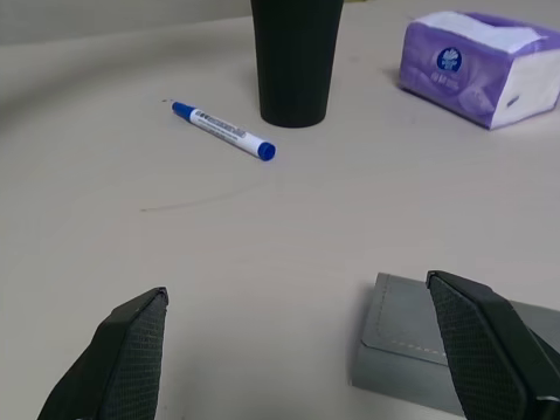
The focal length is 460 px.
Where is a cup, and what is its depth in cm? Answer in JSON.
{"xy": [295, 22], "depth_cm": 34.9}
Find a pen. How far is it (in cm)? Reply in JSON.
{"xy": [232, 133], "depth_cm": 38.5}
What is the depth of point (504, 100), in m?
0.39
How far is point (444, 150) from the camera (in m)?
0.38
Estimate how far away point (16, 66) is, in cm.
53.7
